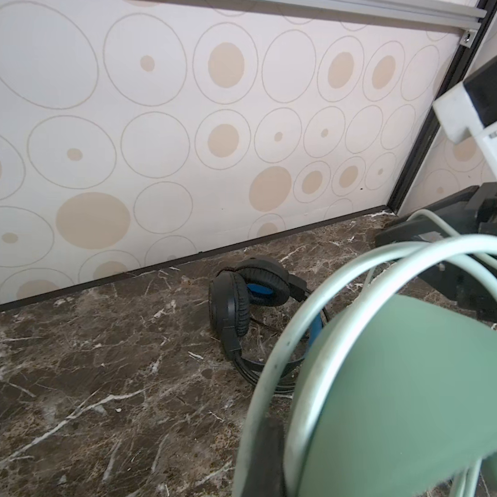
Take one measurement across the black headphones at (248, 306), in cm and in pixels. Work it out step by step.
True size ≈ 15.7 cm
Endpoints: (224, 350), (276, 260)
Size in pixels = √((276 − 224)² + (350 − 260)²) = 104 px
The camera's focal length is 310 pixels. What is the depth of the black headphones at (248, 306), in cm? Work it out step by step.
Depth = focal length × true size / size in pixels = 310 × 15.7 / 104 = 46.8 cm
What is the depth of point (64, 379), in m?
0.427
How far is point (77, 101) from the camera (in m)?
0.396
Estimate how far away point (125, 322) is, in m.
0.502
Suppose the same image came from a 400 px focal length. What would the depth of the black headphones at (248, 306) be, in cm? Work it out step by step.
Depth = focal length × true size / size in pixels = 400 × 15.7 / 104 = 60.4 cm
